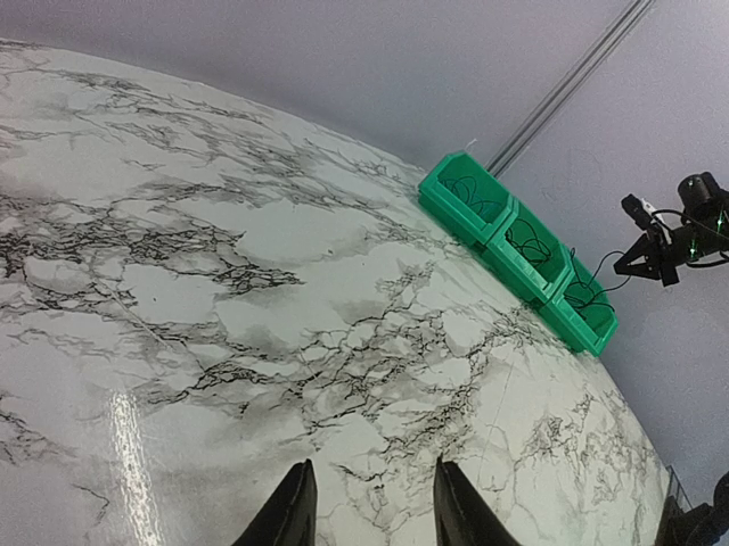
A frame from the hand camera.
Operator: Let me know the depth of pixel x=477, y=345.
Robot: 36.2cm
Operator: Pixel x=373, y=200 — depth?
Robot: 44.6cm
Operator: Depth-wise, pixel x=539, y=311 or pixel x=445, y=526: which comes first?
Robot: pixel x=445, y=526
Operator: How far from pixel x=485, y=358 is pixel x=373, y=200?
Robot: 22.1cm
